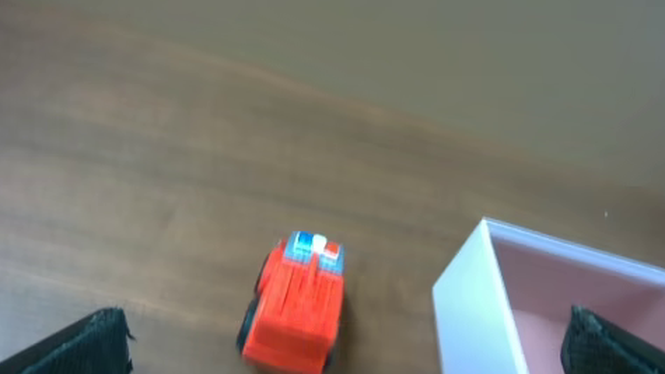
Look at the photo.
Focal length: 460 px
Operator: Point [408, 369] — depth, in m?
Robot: 0.339 meters
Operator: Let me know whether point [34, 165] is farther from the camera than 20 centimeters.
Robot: yes
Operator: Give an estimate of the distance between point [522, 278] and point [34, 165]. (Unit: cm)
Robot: 41.5 centimeters
